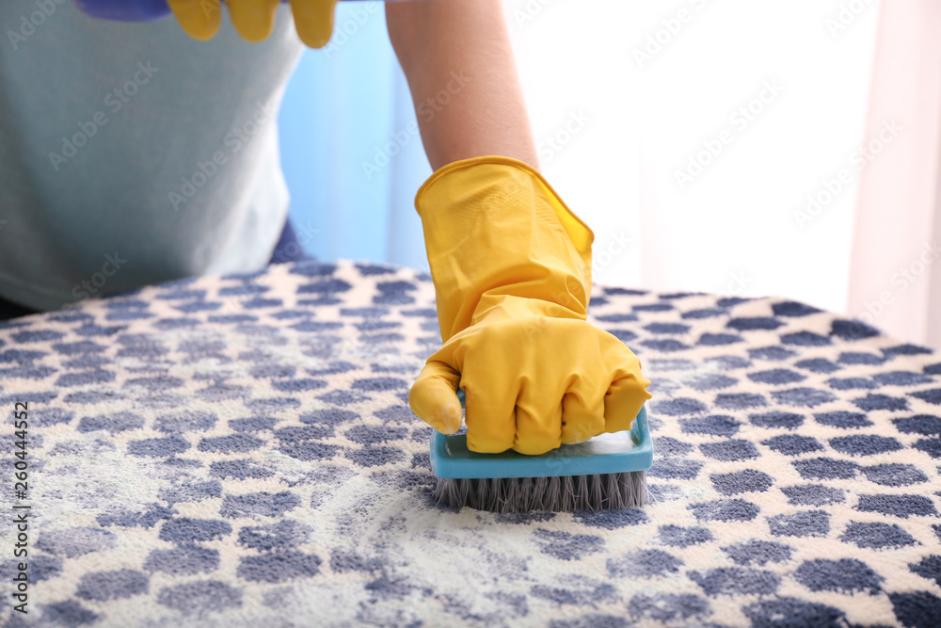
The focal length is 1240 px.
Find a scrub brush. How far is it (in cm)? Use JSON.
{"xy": [547, 473], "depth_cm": 77.8}
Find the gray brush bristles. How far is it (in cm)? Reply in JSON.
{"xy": [545, 493], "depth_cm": 80.0}
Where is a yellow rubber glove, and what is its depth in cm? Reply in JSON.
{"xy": [516, 315], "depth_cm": 81.5}
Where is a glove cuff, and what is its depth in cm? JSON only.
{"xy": [502, 243], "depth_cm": 86.8}
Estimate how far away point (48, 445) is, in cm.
88.0
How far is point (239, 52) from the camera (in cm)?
127.8
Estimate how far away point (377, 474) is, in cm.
85.2
